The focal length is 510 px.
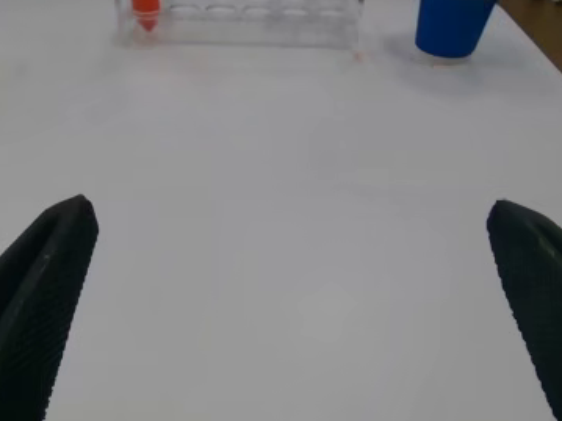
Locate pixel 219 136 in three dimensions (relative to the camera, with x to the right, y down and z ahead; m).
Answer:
(-0.048, -0.057, 0.401)

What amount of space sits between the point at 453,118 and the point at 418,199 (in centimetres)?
11.9

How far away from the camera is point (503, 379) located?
253 mm

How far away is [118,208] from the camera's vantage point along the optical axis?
13.01 inches

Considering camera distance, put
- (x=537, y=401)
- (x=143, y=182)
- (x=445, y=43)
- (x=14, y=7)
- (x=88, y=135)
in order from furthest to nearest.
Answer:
(x=14, y=7)
(x=445, y=43)
(x=88, y=135)
(x=143, y=182)
(x=537, y=401)

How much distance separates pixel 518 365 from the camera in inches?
10.24

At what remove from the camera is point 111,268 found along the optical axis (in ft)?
0.958

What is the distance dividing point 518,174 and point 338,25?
263mm

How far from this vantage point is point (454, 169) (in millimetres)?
384

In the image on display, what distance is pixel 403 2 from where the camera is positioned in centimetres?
63.9

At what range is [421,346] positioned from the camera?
10.41 inches

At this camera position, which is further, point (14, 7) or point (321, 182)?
point (14, 7)

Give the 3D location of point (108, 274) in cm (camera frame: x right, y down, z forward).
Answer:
(-10.0, 3.7, 28.8)

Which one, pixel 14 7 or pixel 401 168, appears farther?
pixel 14 7

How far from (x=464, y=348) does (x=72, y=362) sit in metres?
0.200

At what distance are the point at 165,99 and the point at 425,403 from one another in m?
0.322

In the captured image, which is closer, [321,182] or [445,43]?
[321,182]

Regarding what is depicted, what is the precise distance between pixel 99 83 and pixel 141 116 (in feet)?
0.234

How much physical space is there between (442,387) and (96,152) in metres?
0.283

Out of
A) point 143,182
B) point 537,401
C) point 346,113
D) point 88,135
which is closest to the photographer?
point 537,401

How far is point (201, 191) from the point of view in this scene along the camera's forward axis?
1.146 feet

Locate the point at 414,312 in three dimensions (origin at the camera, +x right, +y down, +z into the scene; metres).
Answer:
(0.073, 0.056, 0.281)

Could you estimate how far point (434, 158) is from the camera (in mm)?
393
